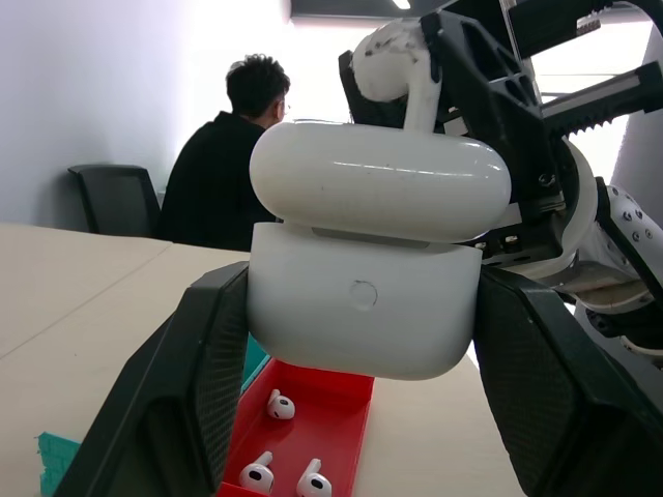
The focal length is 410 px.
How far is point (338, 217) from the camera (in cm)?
8.0
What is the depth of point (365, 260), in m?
0.083
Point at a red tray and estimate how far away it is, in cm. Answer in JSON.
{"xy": [333, 401], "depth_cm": 32.1}
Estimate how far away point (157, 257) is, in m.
0.657
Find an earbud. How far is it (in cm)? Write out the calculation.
Pixel: (256, 476)
Edges: (241, 473), (271, 473)
Apparent size = 271 - 241 = 30 px
True size ~ 1.6 cm
Distance = focal length * true size / apparent size = 410 * 1.6 / 30 = 21.9 cm
